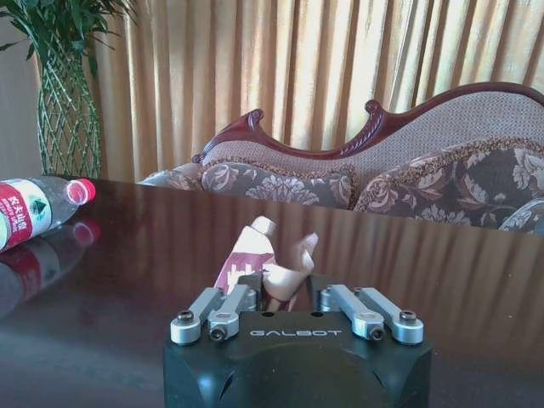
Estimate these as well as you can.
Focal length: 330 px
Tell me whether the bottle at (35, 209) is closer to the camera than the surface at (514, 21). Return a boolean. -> True
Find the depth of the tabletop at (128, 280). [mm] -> It's roughly 305 mm from the lens.
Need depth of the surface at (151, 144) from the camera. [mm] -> Maybe 2455 mm.
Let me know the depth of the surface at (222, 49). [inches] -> About 85.0 in from the camera.
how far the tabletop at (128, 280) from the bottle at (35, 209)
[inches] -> Roughly 5.6 in.
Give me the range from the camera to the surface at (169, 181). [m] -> It's 1.444 m away.
